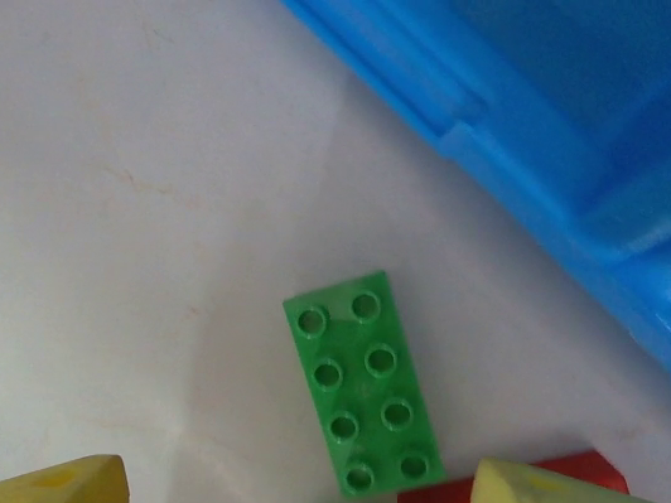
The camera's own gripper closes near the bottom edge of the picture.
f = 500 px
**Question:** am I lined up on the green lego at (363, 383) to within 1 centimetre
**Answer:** no

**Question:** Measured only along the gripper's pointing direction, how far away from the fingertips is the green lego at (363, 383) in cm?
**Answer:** roughly 4.9 centimetres

